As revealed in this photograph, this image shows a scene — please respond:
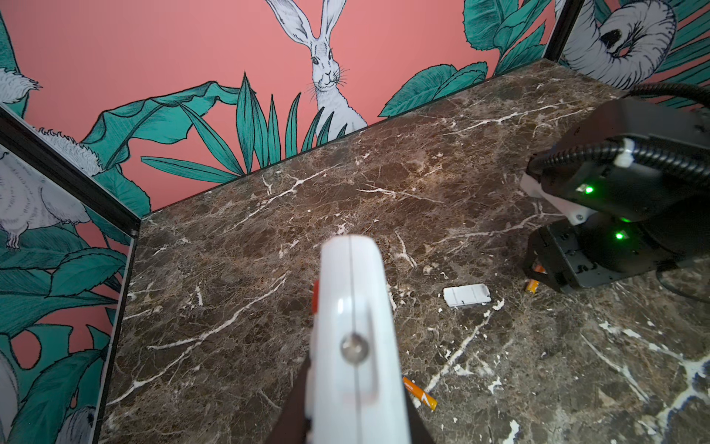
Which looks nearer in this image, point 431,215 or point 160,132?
point 431,215

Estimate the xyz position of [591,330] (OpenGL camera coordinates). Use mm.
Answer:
(304, -136, -310)

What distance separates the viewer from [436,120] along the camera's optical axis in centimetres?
60.5

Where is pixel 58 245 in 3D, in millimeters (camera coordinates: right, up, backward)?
(-493, -51, -425)

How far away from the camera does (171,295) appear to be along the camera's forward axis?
434mm

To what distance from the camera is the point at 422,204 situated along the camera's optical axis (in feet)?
1.52

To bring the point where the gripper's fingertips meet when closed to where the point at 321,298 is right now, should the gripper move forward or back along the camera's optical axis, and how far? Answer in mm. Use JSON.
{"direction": "back", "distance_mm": 21}

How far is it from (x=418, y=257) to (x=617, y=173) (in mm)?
263

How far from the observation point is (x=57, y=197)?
1.495ft

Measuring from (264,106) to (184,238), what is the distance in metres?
0.31

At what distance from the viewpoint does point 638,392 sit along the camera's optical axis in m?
0.27

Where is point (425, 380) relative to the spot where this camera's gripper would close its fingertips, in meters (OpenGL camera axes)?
(0.097, -0.140, -0.213)

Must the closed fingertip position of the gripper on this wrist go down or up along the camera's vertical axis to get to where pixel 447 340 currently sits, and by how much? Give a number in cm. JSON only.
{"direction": "down", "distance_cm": 10.5}

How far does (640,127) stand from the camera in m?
0.15

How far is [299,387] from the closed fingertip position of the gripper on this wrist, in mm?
33

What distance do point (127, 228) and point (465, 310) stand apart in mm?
715

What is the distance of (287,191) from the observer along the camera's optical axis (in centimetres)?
53.9

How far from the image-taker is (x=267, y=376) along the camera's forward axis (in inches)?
13.22

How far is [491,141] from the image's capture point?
0.54 m

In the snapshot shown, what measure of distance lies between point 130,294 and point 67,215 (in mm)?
187

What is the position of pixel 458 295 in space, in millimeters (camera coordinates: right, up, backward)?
(159, -109, -358)

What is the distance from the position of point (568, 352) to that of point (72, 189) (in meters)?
0.84

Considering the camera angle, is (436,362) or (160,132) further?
(160,132)

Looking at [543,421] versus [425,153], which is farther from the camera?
[425,153]

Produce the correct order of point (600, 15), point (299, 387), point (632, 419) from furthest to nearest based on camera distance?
point (600, 15), point (632, 419), point (299, 387)

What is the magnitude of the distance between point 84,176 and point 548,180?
74.9 centimetres

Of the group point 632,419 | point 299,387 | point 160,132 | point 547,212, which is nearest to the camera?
point 299,387
